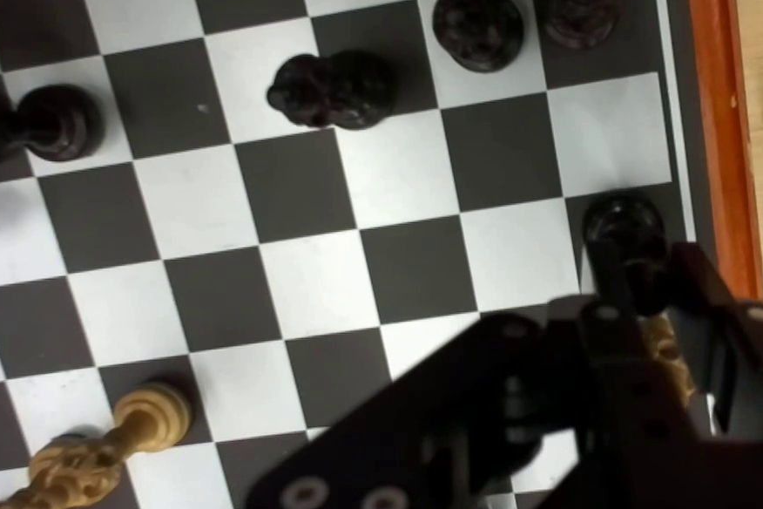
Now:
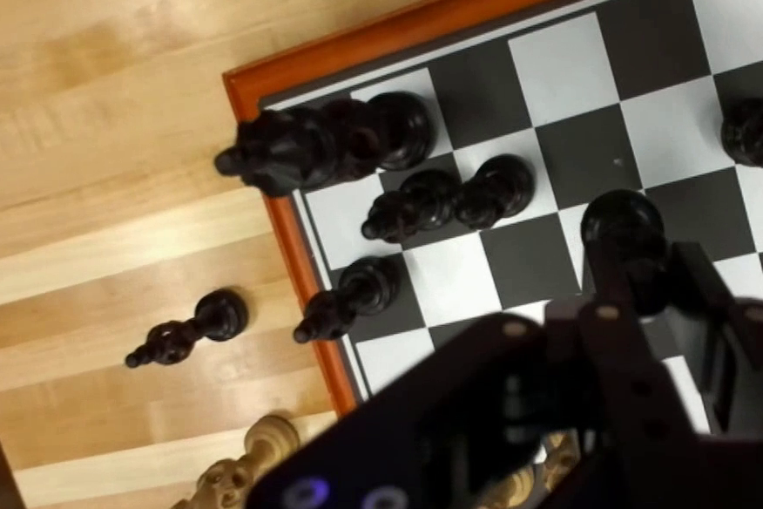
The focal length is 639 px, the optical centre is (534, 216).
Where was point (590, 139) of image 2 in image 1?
[169, 77]
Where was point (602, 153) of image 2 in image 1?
[184, 96]
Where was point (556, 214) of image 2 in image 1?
[130, 164]
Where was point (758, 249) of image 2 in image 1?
[358, 225]
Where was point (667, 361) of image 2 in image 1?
[261, 347]
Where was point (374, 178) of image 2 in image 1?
out of view
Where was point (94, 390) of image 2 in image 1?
out of view
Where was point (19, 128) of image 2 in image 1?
out of view
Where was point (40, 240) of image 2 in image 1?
out of view
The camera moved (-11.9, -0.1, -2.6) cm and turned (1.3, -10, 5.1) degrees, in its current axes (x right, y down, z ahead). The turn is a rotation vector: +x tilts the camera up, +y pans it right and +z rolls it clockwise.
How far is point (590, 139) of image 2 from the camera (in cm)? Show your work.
Same point in image 1: (169, 77)
Lens distortion: small
With the camera's turn undone = (169, 77) rotated by (-1.3, 10, -5.1) degrees = (297, 128)
Disparity in x = 297 - 590 = -293 px
Pixels from centre = 297 - 534 = -237 px
Depth = (focal length * move right - pixels from centre * move ahead) / disparity = (639 * (-11.9) - (-237) * (-2.6)) / (-293) = (-7604.1 - 616.2) / (-293) = -8220.3 / (-293) = 28.1 cm
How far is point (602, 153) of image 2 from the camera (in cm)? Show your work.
Same point in image 1: (184, 96)
Lens distortion: small
With the camera's turn undone = (184, 96) rotated by (-1.3, 10, -5.1) degrees = (311, 144)
Disparity in x = 311 - 602 = -291 px
Pixels from centre = 311 - 534 = -223 px
Depth = (focal length * move right - pixels from centre * move ahead) / disparity = (639 * (-11.9) - (-223) * (-2.6)) / (-291) = (-7604.1 - 579.8) / (-291) = -8183.9 / (-291) = 28.1 cm
